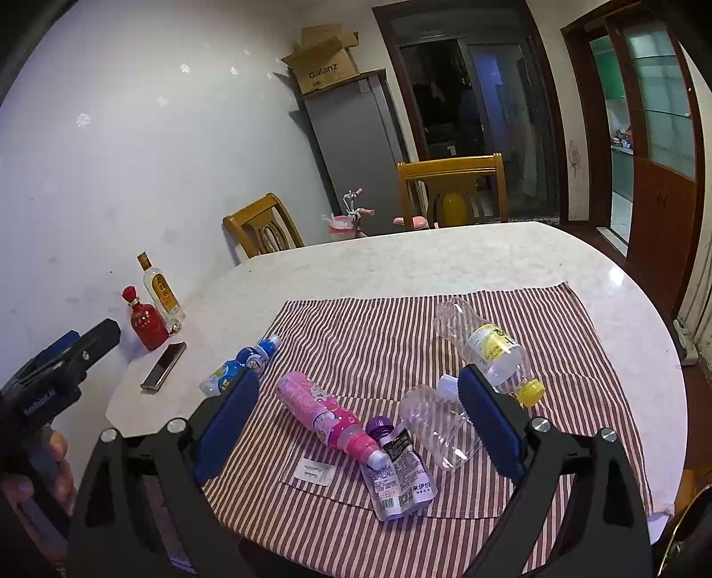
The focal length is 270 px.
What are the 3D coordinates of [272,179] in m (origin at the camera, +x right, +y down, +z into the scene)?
(-0.506, -0.653, 1.418)

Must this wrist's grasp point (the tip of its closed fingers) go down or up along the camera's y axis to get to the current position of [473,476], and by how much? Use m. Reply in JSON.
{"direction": "down", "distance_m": 0.153}

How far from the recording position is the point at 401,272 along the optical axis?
2.056 ft

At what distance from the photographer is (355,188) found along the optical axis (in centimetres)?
191.3

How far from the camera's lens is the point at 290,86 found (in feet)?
5.124

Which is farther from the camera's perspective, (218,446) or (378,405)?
(378,405)

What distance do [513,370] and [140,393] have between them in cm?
75.0

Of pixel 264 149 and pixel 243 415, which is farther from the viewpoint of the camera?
pixel 264 149

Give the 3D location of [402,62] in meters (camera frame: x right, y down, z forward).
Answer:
(0.397, -2.136, 1.823)

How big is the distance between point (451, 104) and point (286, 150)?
1.671m

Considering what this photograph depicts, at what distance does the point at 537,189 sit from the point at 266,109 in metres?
2.603

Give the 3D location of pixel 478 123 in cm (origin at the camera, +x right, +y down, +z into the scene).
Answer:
(113.5, -163.0, 207.1)

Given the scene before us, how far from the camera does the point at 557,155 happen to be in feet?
6.150

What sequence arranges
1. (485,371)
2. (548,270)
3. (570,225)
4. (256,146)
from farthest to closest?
(570,225)
(256,146)
(548,270)
(485,371)

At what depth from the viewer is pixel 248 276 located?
0.884 metres

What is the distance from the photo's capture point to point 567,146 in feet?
5.787

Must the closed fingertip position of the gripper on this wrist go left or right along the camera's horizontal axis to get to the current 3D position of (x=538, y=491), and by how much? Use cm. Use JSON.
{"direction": "right", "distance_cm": 4.3}

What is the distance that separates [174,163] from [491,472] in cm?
126.3

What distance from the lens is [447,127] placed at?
2.190 metres

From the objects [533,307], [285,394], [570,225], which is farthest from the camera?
[570,225]

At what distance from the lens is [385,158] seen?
1.733m

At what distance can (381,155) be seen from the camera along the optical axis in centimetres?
172.9

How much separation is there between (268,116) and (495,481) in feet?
6.100

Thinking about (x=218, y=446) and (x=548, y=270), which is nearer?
(x=218, y=446)

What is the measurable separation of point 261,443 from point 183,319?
0.617 meters

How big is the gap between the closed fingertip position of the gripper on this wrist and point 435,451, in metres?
0.184

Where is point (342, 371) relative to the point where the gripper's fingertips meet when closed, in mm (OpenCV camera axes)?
(-27, 84, 276)
